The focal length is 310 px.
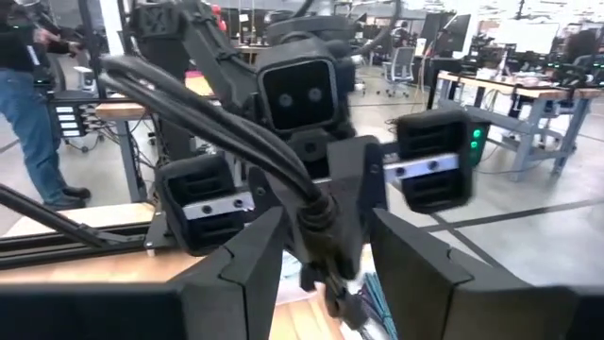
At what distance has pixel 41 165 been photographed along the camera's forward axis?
6.466 feet

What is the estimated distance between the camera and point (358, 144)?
17.0 centimetres

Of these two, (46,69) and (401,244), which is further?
(46,69)

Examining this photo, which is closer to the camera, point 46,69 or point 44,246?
point 44,246

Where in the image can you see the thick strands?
(204,104)

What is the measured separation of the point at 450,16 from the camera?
3605 millimetres

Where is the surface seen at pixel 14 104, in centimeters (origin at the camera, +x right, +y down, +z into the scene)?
(-160.4, -36.1, 170.7)

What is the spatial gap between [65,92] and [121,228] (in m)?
1.540

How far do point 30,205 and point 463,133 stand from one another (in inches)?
24.83

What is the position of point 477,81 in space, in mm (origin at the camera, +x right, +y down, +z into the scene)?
(1816, -895, 3131)

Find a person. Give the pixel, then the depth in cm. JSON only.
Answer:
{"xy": [34, 94], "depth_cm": 168.4}

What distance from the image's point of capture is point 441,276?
0.064 m

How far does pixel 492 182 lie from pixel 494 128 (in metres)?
0.873

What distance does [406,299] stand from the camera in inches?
3.13

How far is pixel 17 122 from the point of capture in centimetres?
176.3

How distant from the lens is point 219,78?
0.344 metres

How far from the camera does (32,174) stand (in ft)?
6.510

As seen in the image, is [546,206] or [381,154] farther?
[546,206]

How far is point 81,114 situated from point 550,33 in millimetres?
3994
